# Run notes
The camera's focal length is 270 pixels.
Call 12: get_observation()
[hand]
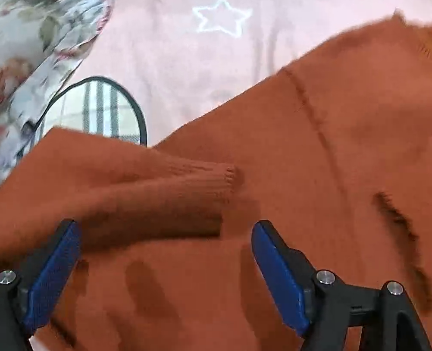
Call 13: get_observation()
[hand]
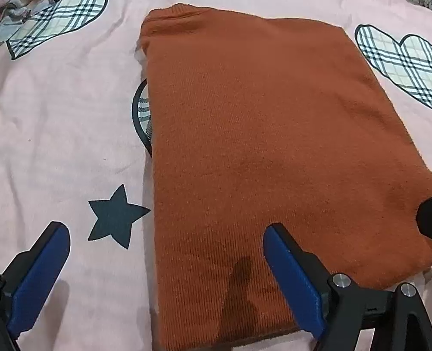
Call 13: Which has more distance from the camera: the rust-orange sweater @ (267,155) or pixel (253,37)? pixel (253,37)
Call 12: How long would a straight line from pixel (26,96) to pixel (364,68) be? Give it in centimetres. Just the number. 30.2
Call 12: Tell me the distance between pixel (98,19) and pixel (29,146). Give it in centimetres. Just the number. 15.6
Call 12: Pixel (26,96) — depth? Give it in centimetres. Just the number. 19.8
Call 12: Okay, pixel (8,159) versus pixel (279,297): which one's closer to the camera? pixel (279,297)
